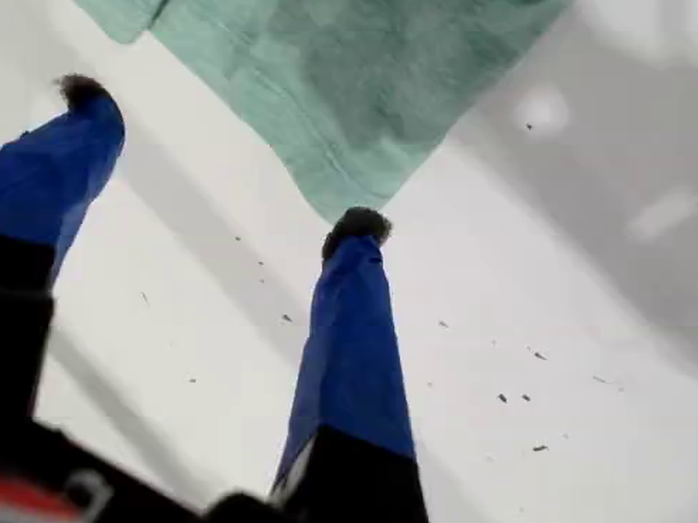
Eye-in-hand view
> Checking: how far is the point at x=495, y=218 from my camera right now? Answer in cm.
approximately 21.4 cm
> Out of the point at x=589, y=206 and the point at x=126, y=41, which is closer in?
the point at x=589, y=206
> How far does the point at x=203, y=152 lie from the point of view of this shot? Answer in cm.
approximately 25.9 cm
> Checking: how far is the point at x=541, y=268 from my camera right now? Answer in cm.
approximately 21.7 cm
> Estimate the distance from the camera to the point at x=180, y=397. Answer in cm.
approximately 35.5 cm
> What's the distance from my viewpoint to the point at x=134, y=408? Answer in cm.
approximately 38.1 cm
